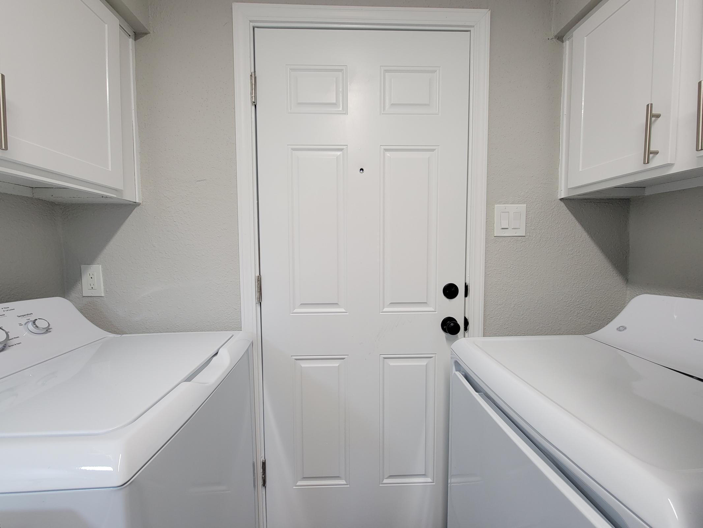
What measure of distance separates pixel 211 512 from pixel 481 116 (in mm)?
1547

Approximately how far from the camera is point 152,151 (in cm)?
120

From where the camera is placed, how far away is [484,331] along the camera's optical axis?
4.21ft

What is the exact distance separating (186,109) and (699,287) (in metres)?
1.95

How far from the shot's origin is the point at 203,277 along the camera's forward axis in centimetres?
124

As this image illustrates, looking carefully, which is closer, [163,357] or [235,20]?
[163,357]

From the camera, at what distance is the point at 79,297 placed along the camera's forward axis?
122 cm

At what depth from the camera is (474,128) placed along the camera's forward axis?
48.2 inches

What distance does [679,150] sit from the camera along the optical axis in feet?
2.62

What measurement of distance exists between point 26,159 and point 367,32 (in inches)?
45.8

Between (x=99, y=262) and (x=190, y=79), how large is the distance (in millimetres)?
804

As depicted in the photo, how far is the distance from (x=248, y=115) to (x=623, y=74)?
1.26 meters

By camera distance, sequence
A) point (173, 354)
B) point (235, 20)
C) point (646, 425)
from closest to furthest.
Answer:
point (646, 425)
point (173, 354)
point (235, 20)

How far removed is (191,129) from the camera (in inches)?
47.4

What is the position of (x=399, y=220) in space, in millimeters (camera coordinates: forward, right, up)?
(1240, 193, 174)

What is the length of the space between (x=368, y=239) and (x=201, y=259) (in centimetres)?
67

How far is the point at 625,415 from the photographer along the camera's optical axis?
1.87 feet

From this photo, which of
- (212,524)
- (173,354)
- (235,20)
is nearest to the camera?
(212,524)

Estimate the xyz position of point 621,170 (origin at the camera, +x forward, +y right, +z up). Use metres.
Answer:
(0.95, 0.83, 0.29)

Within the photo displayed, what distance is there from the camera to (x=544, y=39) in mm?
1223

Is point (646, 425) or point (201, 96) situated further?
point (201, 96)

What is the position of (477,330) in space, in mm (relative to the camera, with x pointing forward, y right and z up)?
(1276, 522, -276)
